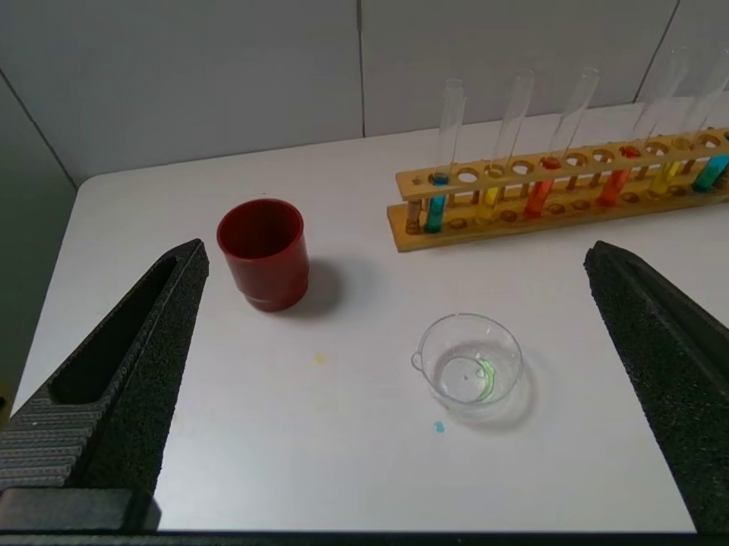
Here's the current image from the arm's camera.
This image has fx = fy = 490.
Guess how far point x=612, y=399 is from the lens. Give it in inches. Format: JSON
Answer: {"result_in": 17}
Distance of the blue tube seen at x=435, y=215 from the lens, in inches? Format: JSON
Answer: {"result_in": 21}
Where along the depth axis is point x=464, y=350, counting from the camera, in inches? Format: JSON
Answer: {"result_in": 18}
